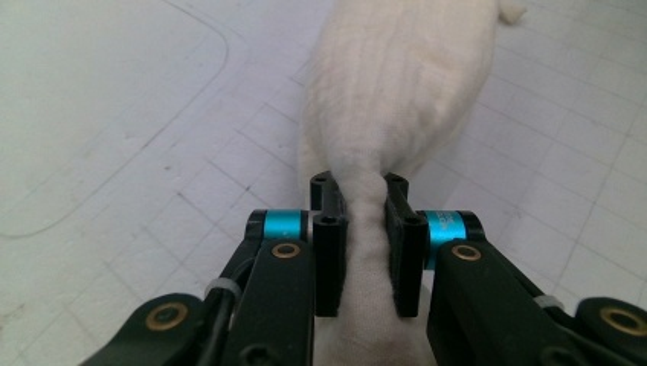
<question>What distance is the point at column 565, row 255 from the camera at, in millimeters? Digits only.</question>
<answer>124</answer>
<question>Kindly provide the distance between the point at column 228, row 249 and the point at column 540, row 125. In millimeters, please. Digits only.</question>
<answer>147</answer>
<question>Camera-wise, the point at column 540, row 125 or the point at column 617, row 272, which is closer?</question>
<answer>point at column 617, row 272</answer>
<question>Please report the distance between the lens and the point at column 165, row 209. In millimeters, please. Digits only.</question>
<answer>142</answer>
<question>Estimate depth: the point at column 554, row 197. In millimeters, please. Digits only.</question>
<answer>134</answer>
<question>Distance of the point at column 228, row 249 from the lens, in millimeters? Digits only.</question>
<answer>133</answer>
